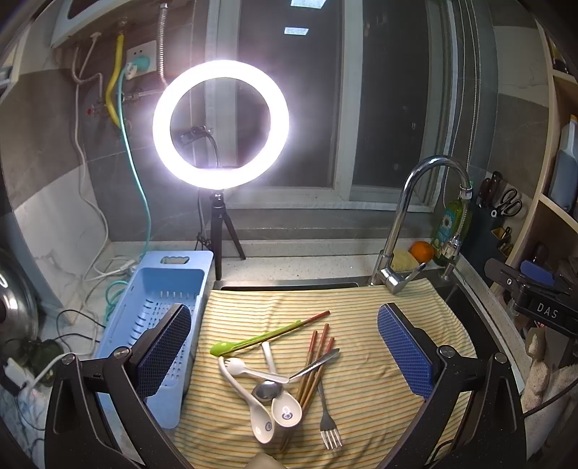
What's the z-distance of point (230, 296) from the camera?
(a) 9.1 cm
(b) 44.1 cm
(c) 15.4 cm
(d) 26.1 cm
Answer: b
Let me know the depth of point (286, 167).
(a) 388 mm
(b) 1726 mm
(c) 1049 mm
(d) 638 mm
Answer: d
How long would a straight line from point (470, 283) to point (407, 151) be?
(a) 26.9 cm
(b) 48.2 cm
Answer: b
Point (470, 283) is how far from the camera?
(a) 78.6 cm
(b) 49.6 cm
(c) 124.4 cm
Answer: b
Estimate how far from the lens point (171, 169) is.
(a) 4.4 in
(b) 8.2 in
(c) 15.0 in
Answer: c
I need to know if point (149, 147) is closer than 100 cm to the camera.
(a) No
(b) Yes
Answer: b
